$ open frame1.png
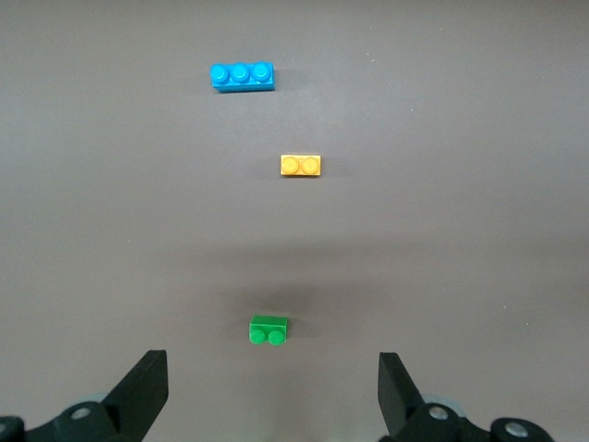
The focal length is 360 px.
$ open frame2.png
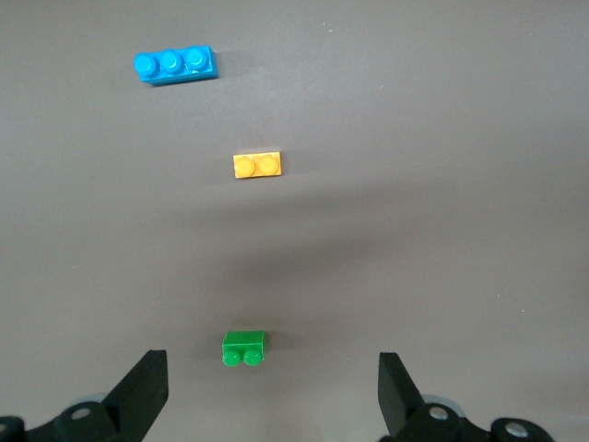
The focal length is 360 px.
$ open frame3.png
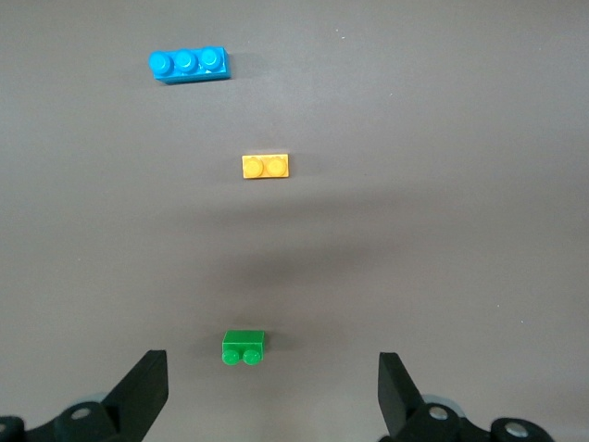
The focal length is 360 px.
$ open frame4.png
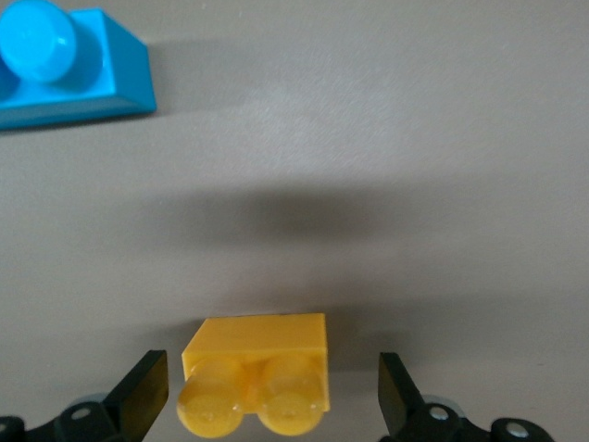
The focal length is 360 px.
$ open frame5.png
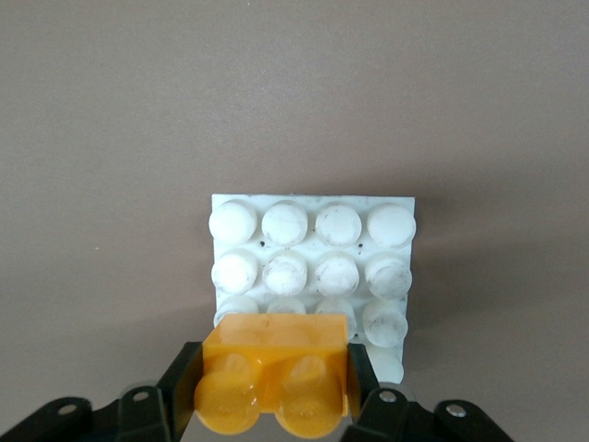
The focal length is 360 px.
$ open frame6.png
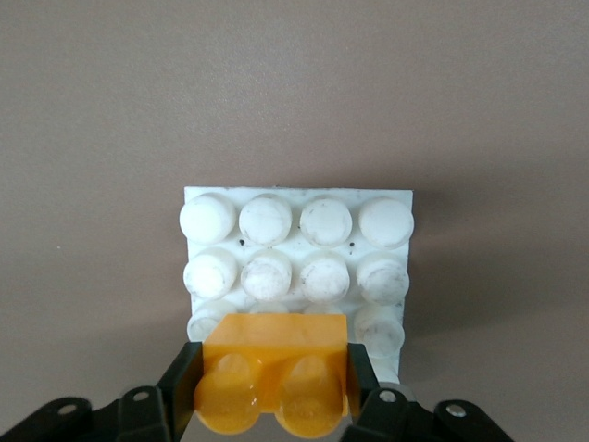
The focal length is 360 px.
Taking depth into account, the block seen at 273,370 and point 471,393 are 16 cm apart.
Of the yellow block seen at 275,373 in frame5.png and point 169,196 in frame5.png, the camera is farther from point 169,196 in frame5.png.
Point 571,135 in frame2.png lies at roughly 52 cm from the camera.
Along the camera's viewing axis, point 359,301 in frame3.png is 58 cm out.
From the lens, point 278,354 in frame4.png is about 15 cm away.
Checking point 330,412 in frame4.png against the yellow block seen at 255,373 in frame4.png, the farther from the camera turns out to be point 330,412 in frame4.png.
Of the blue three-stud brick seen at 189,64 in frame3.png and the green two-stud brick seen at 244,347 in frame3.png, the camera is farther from the green two-stud brick.
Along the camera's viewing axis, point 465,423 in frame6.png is 10 cm out.
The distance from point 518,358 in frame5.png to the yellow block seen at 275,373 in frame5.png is 20 cm.
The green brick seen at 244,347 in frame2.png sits 55 cm from the camera.
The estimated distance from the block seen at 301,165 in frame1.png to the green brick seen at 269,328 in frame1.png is 28 cm.
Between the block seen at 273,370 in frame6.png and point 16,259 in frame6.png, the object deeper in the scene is point 16,259 in frame6.png.
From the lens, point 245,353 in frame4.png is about 15 cm away.
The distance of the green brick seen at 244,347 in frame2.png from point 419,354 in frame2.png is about 30 cm.
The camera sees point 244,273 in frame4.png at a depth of 18 cm.
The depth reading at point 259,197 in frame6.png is 19 cm.
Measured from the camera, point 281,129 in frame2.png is 51 cm away.
